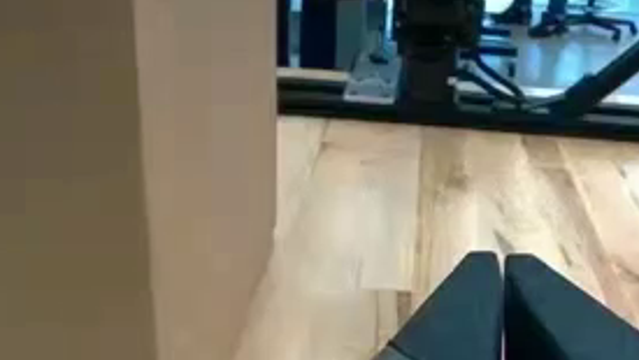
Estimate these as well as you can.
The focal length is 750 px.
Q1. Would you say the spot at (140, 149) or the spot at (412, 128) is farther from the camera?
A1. The spot at (412, 128).

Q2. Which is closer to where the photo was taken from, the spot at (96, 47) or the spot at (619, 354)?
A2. The spot at (619, 354).

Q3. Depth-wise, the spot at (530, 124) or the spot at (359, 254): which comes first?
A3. The spot at (359, 254).

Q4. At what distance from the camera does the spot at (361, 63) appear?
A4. 34.0 in.

